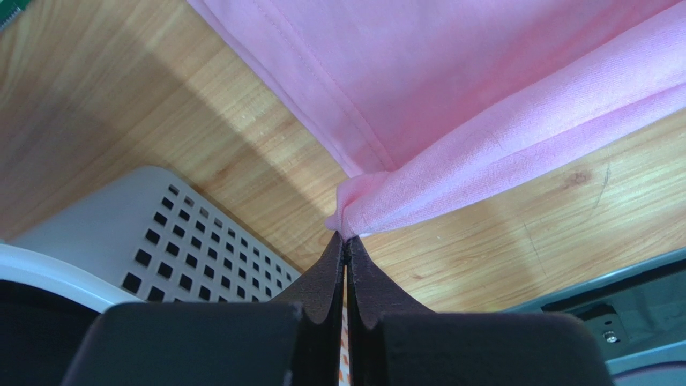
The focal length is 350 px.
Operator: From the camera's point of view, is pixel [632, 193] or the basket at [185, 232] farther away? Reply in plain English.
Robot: Pixel [632, 193] is more distant.
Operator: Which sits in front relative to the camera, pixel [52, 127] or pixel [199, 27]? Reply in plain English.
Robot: Closer: pixel [199, 27]
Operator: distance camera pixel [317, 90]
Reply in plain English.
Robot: Maybe 177mm.
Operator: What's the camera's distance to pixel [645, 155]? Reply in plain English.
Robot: The camera is 206mm from pixel [645, 155].
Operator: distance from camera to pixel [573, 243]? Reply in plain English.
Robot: Close to 255mm.
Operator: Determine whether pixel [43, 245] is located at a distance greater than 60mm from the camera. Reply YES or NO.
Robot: YES
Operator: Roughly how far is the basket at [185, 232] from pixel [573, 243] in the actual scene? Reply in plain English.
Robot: Straight line: 262mm.
